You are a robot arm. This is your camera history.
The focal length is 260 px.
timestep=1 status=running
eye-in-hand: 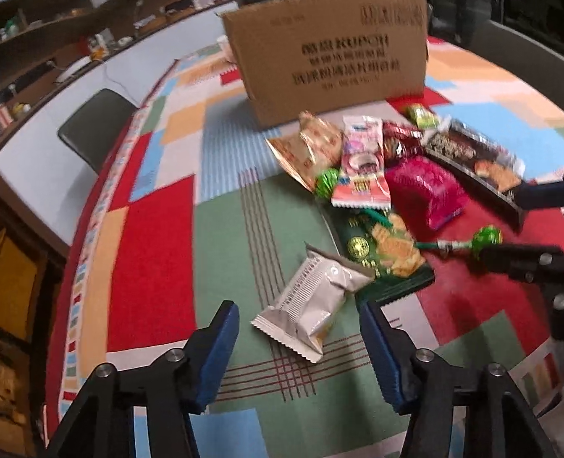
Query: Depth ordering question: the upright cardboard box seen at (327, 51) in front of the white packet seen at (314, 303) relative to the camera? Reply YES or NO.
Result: NO
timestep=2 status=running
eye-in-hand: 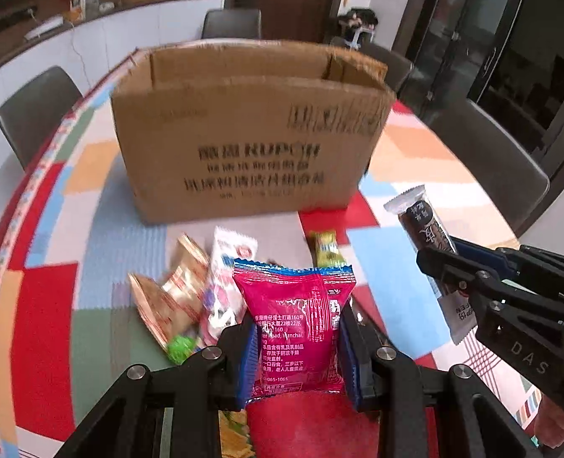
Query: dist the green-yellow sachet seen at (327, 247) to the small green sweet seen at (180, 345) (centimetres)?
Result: The distance is about 15.7 cm.
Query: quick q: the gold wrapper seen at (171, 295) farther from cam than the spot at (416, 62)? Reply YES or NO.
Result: NO
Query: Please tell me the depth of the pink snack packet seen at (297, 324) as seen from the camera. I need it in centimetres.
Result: 9.7 cm from the camera.
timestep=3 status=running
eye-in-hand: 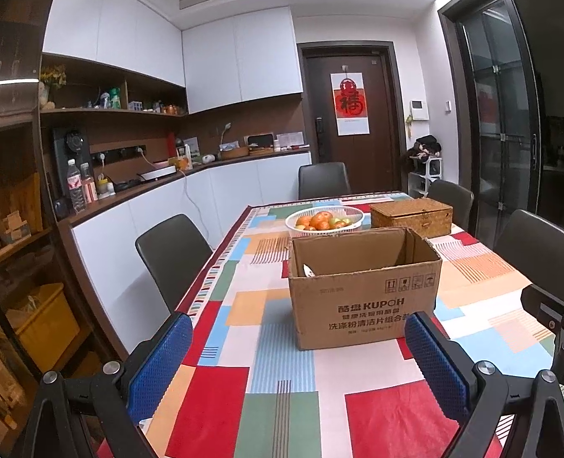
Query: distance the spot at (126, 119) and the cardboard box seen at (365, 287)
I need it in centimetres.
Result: About 186.6 cm apart.
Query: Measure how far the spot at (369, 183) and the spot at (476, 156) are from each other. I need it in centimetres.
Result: The distance is about 119.9 cm.
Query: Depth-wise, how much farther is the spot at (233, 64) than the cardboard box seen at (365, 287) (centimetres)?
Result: Just about 149.0 cm.
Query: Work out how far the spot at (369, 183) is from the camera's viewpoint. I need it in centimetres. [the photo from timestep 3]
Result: Looks like 257.6 cm.
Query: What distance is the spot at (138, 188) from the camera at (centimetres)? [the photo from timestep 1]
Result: It's roughly 29.3 cm from the lens.
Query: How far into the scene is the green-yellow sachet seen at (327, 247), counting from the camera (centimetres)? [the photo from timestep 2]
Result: Its depth is about 24.3 cm.
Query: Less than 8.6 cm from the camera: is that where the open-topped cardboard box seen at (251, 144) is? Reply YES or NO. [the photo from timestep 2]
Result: NO
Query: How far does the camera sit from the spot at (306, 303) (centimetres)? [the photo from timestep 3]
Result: The depth is 35.5 cm.
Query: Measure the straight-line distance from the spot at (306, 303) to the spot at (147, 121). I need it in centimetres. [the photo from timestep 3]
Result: Approximately 208.1 cm.
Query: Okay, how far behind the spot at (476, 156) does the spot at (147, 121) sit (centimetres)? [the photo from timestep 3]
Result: Approximately 23.5 cm.
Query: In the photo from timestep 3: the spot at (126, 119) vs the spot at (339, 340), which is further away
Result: The spot at (126, 119) is further away.
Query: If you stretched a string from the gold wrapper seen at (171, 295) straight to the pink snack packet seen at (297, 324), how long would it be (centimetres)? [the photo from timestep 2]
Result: roughly 11.8 cm
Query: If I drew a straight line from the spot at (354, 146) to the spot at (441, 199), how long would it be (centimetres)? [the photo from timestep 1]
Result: That's roughly 8.2 cm.
